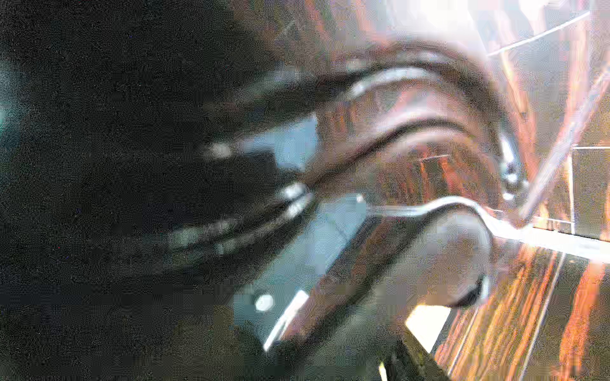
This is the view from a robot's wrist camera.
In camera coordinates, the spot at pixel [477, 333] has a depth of 496 millimeters.
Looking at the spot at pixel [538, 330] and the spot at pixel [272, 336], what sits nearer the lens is the spot at pixel [272, 336].
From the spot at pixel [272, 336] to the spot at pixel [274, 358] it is 71 millimeters.
